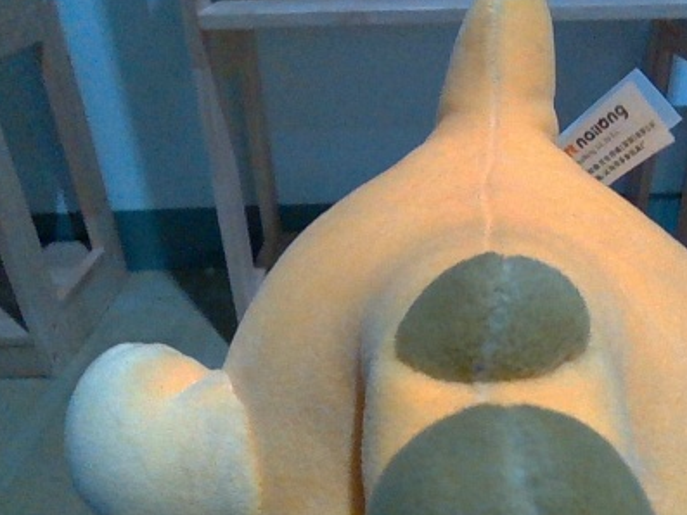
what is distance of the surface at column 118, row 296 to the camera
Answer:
~125.4 centimeters
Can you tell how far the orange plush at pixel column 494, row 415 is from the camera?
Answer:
~6.5 centimeters
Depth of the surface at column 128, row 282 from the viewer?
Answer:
~129.5 centimeters
